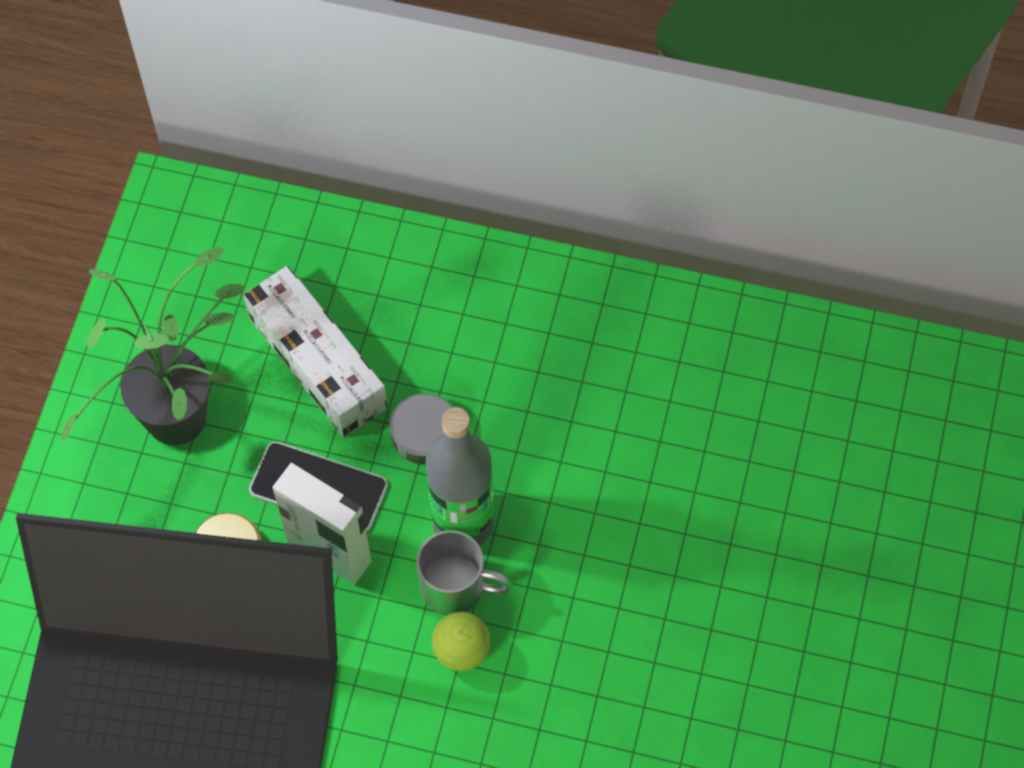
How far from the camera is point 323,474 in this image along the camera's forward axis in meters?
2.88

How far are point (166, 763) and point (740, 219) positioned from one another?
1.00 meters

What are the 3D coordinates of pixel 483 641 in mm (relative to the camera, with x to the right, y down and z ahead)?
(-33, 302, 2740)

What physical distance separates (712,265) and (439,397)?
467mm

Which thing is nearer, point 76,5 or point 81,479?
point 81,479

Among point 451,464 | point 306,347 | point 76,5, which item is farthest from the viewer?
point 76,5

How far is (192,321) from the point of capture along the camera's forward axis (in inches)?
117.46

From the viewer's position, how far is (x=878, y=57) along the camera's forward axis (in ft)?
11.80

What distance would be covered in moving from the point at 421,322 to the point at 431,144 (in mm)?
240

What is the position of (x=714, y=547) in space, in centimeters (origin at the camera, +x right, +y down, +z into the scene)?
(24.7, 19.9, 284.4)

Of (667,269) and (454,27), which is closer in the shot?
(454,27)

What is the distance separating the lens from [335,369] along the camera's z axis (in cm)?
287.7

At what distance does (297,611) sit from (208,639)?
0.14 metres

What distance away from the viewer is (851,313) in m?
2.98

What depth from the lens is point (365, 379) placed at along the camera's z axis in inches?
113.03

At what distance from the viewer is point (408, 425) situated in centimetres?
287.9

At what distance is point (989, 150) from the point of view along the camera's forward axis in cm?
272.6
